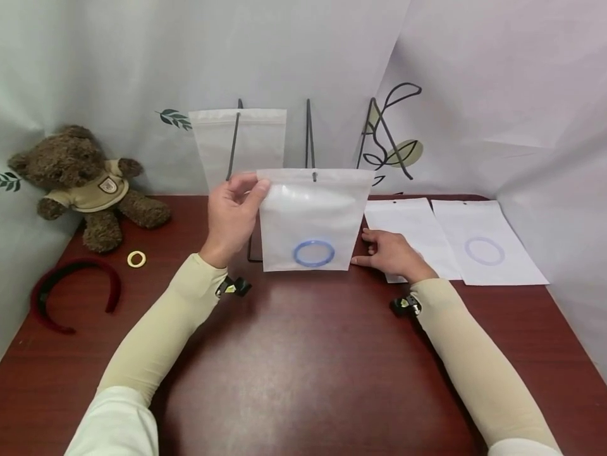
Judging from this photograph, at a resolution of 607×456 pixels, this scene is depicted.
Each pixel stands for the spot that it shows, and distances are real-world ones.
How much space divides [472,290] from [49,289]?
0.825m

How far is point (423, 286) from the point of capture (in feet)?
1.615

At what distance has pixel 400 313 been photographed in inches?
21.97

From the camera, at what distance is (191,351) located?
492 millimetres

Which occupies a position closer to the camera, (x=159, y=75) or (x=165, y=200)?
(x=159, y=75)

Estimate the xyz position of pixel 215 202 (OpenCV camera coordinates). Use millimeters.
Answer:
(-123, -39, 394)

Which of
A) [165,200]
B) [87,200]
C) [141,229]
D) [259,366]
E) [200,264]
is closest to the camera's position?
[200,264]

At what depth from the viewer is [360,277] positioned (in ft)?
2.009

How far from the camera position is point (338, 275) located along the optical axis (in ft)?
2.014

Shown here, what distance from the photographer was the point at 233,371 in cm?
48.0

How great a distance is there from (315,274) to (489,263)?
0.357 m

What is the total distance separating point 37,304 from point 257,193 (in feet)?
1.635

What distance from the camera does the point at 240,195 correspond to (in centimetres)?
41.9

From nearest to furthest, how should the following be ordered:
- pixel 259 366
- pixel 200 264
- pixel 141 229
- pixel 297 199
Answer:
pixel 200 264 < pixel 297 199 < pixel 259 366 < pixel 141 229

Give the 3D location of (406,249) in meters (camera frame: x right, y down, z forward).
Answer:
(0.184, 0.043, 0.546)

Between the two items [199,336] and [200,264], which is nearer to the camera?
[200,264]

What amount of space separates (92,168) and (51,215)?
0.451 ft

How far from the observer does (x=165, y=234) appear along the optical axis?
0.652 m

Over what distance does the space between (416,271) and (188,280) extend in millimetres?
377

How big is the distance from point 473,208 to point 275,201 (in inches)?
20.81

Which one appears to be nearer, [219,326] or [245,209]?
[245,209]

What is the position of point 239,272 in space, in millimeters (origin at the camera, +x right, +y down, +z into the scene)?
(-134, 101, 591)

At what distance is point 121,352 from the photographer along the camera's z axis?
372 millimetres
